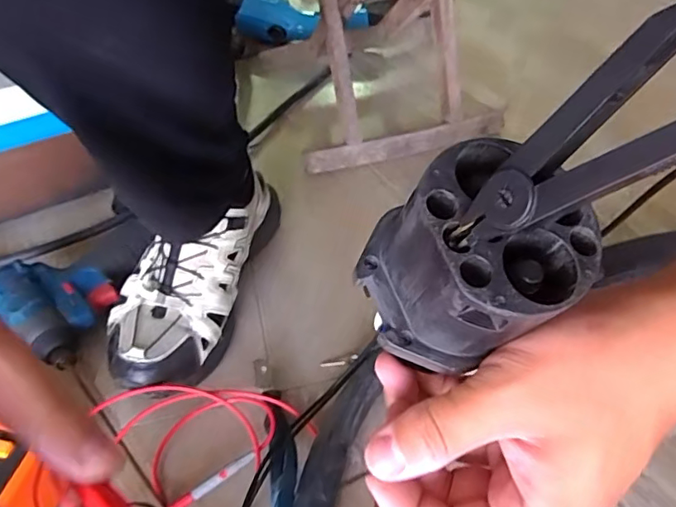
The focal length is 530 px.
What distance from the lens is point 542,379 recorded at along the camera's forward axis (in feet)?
0.552

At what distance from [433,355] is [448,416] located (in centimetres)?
2.3

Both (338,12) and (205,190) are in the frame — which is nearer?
(205,190)

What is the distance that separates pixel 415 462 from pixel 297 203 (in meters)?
0.505

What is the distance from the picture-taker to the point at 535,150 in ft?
0.451

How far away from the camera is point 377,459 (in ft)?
0.616

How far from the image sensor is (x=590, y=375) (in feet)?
0.536

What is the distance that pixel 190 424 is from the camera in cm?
46.4

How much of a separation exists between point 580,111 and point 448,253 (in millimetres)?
51

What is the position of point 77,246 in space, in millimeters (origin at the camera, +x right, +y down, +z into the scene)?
(-289, -6, 621)

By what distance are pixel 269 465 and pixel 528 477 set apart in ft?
0.926

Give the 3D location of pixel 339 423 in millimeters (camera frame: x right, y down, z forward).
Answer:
(3, 139, 422)

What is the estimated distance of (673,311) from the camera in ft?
0.534

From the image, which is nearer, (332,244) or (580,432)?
(580,432)

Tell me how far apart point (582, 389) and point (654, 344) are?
0.026 metres

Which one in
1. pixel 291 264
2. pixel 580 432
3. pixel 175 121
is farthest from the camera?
pixel 291 264

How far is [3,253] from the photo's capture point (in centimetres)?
61.9

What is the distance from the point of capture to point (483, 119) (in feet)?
2.378

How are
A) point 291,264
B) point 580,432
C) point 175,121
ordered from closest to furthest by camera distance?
point 580,432 → point 175,121 → point 291,264

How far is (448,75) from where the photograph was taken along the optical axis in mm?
689

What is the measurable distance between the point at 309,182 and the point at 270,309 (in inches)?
7.89

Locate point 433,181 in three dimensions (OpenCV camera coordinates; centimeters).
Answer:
(3.1, -2.2, 16.9)

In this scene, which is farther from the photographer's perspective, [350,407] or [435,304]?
[350,407]
